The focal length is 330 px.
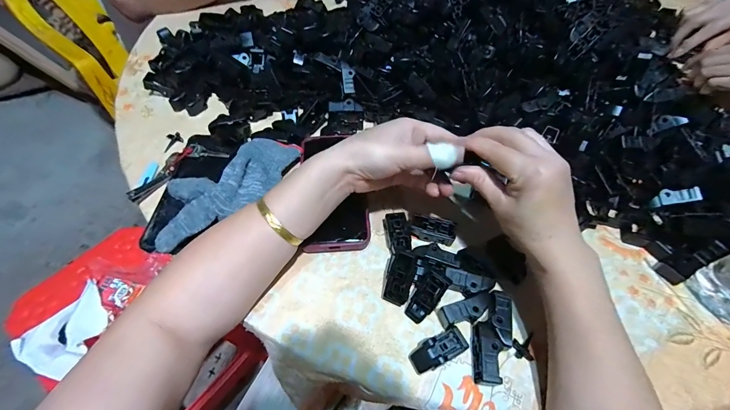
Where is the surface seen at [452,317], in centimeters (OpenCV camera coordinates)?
(7.9, 10.1, 30.1)

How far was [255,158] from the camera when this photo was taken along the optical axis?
383 millimetres

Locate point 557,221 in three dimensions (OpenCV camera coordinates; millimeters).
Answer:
(148, 13, 259)

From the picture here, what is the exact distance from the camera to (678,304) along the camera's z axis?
1.086ft

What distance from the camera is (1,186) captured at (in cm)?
138.9

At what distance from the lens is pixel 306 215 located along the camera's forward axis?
11.69 inches

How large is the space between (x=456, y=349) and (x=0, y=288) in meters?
1.61

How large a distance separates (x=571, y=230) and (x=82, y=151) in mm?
1924

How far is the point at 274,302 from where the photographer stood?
32.3 cm

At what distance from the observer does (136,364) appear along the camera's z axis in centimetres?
23.4

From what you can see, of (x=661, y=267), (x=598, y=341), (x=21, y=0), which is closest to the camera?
(x=598, y=341)

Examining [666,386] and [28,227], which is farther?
[28,227]

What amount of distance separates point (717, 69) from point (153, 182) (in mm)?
794

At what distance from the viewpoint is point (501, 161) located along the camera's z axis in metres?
0.27

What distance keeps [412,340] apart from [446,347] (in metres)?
0.03

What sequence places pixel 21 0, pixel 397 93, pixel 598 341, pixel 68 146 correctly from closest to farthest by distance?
pixel 598 341 < pixel 397 93 < pixel 21 0 < pixel 68 146

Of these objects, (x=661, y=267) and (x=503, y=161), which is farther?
(x=661, y=267)

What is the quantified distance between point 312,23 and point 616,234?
0.47 m

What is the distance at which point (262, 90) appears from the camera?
465 mm

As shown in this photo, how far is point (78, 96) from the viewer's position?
1.70 m

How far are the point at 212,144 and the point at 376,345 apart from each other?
312 millimetres

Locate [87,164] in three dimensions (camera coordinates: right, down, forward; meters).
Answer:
(-1.239, -0.181, 1.494)

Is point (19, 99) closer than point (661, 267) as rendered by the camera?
No
